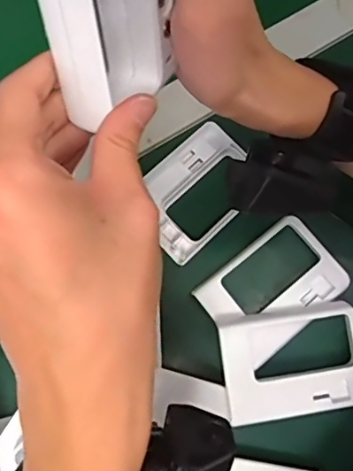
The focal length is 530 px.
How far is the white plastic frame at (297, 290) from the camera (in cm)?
36.1
